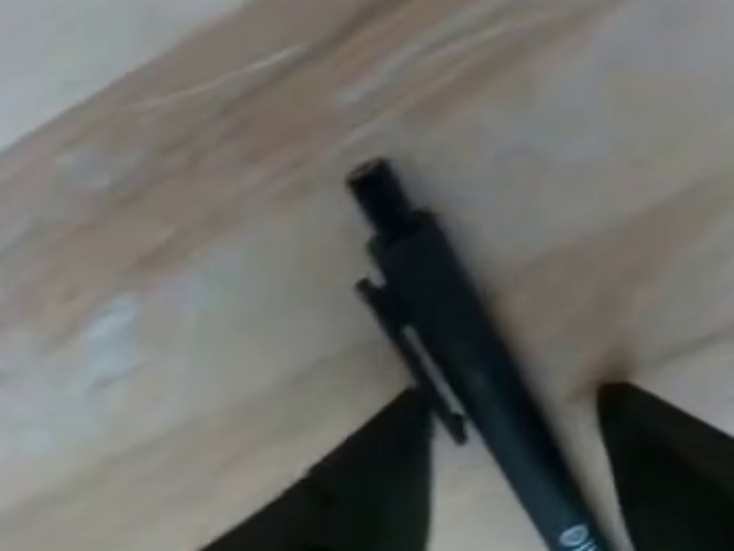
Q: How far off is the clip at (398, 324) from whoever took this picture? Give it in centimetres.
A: 7 centimetres
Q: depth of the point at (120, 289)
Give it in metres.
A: 0.07 metres
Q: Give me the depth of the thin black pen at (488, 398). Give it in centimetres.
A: 7 centimetres
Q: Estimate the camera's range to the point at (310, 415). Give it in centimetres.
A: 8 centimetres
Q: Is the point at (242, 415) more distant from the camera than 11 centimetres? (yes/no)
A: no
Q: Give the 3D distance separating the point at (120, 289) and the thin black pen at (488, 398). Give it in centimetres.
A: 4 centimetres
